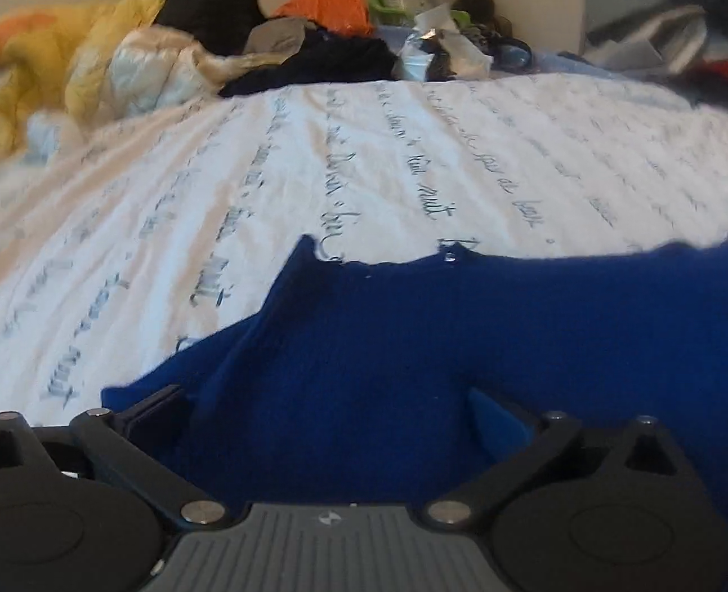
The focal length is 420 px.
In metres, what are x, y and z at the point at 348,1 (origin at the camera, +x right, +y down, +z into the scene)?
(-0.031, -0.997, 1.162)

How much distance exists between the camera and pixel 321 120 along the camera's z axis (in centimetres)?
41.3

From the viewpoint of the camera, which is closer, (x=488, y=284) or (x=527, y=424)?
(x=527, y=424)

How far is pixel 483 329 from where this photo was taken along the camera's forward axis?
0.167 m

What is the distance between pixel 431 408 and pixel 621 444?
6.9 cm

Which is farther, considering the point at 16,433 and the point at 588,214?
the point at 588,214

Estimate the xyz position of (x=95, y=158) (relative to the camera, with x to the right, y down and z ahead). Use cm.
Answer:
(-27.2, -14.2, 34.7)

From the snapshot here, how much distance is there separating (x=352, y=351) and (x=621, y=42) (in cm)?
186.1

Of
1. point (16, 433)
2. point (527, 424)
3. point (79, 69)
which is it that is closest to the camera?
point (16, 433)

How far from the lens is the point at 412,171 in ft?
1.018

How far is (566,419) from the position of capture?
9.4 centimetres

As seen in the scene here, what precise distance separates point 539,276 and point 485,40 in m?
0.847

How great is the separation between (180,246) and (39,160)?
1.223 feet

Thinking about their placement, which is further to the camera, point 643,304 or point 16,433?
point 643,304

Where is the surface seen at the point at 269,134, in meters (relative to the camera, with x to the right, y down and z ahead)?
(-0.093, -0.163, 0.392)

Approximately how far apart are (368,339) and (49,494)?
4.82 inches

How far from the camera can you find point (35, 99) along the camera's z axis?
48.5cm

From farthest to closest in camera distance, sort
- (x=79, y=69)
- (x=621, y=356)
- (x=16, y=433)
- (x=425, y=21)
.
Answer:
(x=425, y=21), (x=79, y=69), (x=621, y=356), (x=16, y=433)

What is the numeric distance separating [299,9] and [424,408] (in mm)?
1397

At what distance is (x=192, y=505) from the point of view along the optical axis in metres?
0.061

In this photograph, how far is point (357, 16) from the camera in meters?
1.157

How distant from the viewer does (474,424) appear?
0.129m

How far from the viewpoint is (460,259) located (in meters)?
0.203
